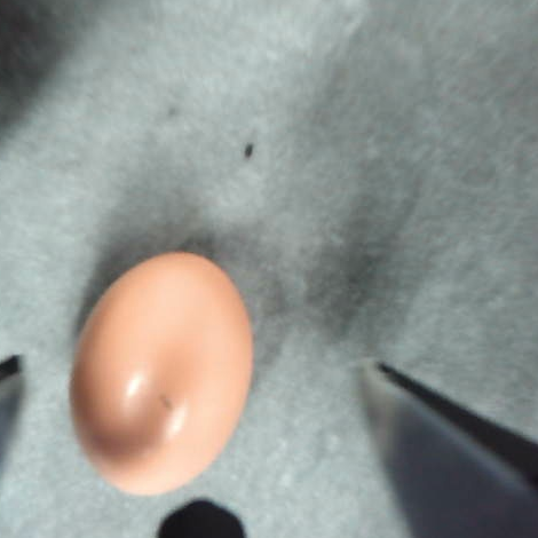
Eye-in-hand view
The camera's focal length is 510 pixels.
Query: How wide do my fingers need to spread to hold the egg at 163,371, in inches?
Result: Close to 1.7 in.
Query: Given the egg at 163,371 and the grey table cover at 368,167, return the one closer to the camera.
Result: Going with the egg.
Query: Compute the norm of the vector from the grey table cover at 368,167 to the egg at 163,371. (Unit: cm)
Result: Straight line: 8.1 cm.
